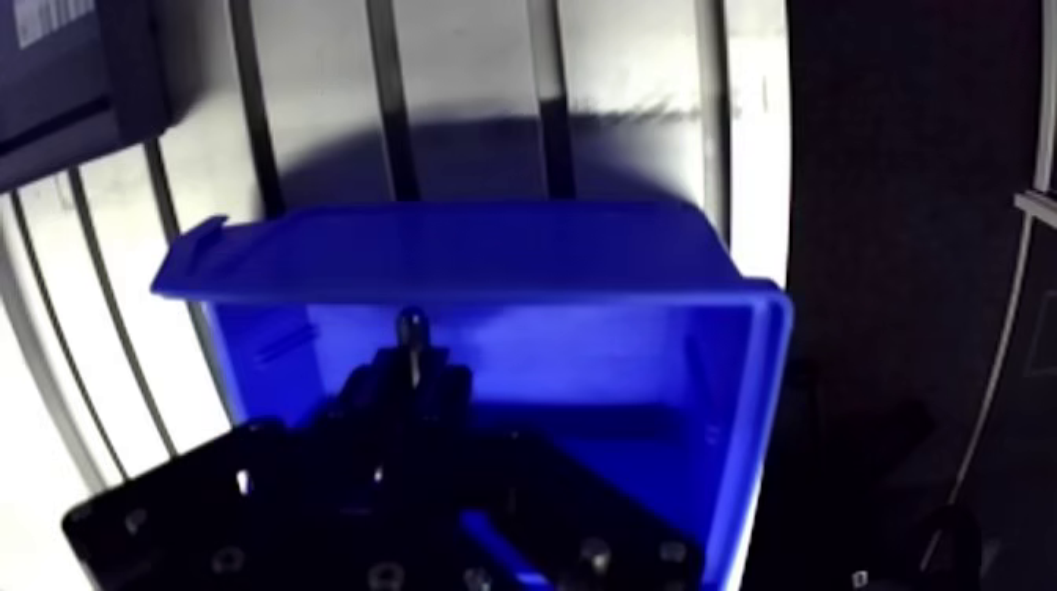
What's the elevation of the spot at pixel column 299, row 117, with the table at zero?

0.000 m

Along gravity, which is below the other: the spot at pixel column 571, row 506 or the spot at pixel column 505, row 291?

The spot at pixel column 505, row 291

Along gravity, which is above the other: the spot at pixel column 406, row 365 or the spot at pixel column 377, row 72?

The spot at pixel column 406, row 365

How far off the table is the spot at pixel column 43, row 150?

0.030 m

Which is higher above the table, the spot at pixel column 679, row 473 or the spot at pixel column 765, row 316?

The spot at pixel column 765, row 316

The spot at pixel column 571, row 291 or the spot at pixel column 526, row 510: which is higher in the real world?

The spot at pixel column 526, row 510

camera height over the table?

0.186 m

